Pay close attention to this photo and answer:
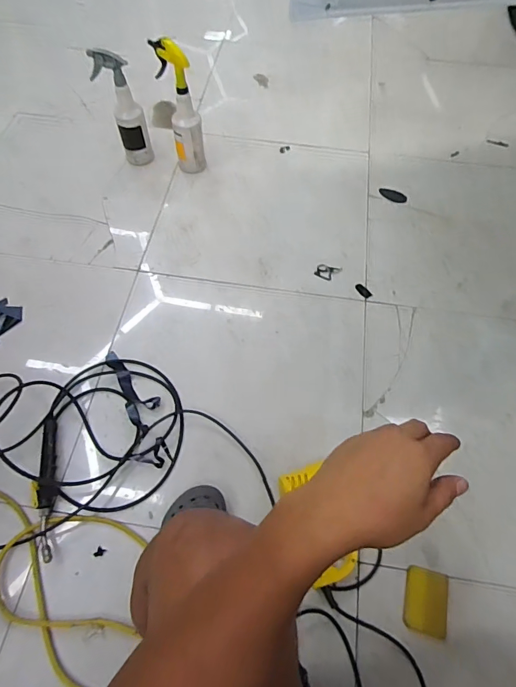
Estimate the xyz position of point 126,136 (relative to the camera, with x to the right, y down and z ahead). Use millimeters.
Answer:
(-396, -624, 1256)

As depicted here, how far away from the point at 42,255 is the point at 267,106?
94.0 centimetres

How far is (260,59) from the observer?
1.657 m

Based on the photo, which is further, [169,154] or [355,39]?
[355,39]

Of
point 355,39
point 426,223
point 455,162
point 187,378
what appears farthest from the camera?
point 355,39

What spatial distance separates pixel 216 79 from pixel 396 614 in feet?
5.727

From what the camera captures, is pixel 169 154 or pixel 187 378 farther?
pixel 169 154

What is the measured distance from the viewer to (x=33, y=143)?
1420mm

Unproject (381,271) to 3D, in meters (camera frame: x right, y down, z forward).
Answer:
(0.334, -0.195, 1.126)

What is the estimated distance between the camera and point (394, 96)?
163.1 cm

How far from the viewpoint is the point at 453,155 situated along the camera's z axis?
1.398 m

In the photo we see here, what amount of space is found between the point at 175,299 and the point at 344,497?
83.6cm

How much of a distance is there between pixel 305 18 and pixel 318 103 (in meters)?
0.400

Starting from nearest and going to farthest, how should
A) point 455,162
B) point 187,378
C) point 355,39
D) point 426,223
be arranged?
point 187,378
point 426,223
point 455,162
point 355,39

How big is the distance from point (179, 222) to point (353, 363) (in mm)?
636

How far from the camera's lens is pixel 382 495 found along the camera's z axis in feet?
0.942

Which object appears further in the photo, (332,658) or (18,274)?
(18,274)

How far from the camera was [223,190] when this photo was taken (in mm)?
1286

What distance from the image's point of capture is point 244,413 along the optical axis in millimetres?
950

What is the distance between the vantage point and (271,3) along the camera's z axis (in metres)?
2.073

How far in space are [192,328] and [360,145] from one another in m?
0.905

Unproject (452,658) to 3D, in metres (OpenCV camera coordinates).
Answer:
(0.338, 0.546, 0.721)

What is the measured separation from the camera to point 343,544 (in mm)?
280
